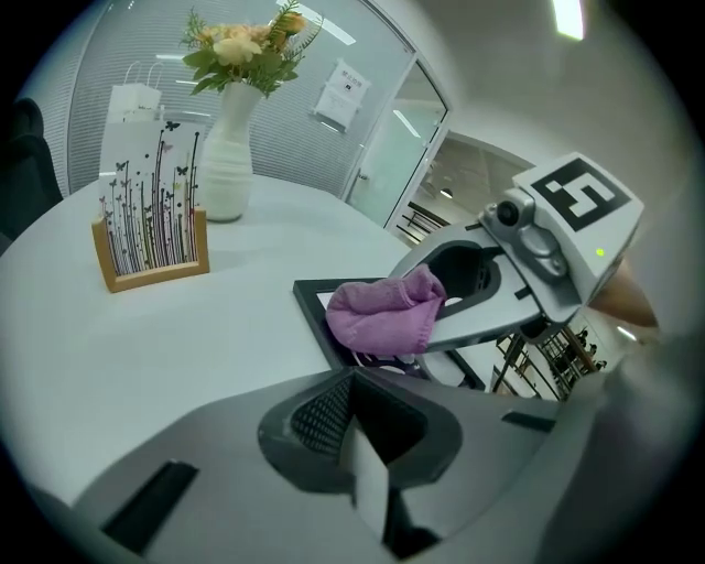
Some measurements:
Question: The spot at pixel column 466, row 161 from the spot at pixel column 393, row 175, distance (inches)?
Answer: Somewhere around 124.7 in.

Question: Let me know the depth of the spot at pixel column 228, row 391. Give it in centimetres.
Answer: About 7.4 cm.

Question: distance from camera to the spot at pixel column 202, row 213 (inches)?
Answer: I'd estimate 4.2 in.

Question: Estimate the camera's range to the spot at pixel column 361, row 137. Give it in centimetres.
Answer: Its depth is about 111.6 cm.

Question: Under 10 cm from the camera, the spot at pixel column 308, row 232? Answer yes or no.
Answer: no

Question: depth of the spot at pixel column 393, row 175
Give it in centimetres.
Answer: Approximately 183.0 cm.

